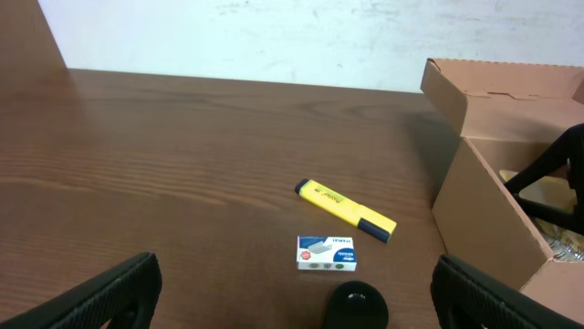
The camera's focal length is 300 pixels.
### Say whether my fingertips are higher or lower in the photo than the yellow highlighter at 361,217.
lower

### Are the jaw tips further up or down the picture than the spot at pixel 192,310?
up

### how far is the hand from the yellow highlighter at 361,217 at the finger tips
22.3 centimetres

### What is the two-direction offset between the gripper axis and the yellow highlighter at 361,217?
right by 7.0 centimetres; down by 11.1 centimetres

